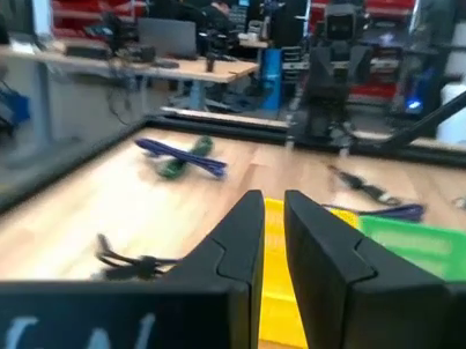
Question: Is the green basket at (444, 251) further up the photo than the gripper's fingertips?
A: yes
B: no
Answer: B

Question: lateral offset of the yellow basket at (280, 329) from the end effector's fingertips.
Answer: right: 0.020 m

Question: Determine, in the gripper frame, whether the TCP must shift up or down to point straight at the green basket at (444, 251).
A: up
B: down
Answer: B

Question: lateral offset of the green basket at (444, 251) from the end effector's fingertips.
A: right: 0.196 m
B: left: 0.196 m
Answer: A

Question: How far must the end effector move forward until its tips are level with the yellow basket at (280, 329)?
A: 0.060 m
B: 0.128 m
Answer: B

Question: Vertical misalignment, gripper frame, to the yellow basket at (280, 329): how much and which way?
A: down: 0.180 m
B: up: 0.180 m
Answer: A

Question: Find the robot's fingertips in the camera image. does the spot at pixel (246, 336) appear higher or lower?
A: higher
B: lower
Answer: B

